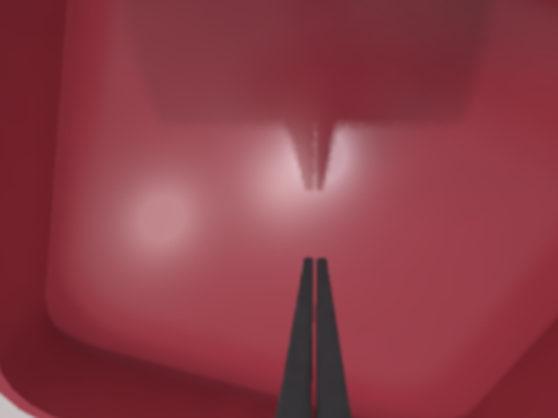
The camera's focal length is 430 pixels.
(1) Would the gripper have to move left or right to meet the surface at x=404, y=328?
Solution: right
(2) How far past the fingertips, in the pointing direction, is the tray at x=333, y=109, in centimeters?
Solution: 4.3 centimeters
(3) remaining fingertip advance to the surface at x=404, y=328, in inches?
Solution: 1.7 inches
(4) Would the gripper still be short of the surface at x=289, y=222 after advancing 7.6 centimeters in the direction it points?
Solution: nope
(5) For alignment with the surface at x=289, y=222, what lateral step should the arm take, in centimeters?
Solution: left: 1.1 centimeters
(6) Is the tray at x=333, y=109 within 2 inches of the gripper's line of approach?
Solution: yep
